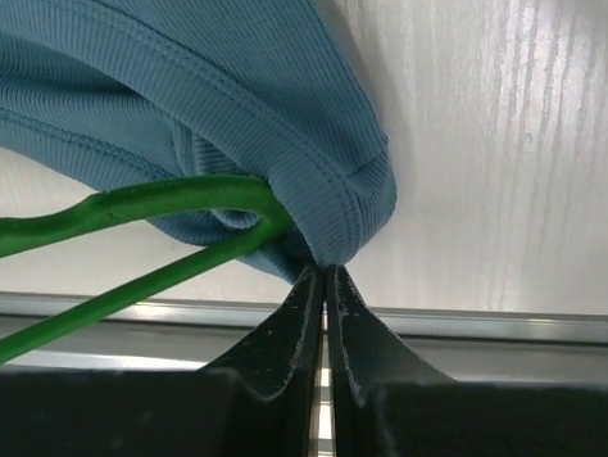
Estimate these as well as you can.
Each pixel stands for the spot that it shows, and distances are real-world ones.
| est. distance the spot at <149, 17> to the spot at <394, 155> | 0.083m |
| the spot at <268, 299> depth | 0.197m |
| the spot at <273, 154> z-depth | 0.147m |
